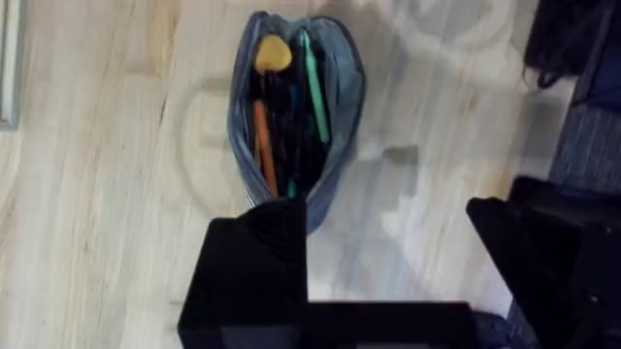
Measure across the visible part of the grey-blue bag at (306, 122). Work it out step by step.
Real size: about 10.9 cm
Edges: (229, 105), (355, 133)
Size in pixels = sqrt((355 - 229)^2 + (133 - 105)^2) = 129 px
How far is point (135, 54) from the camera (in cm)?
37.1
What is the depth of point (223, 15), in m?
0.372
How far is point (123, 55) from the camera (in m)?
0.370
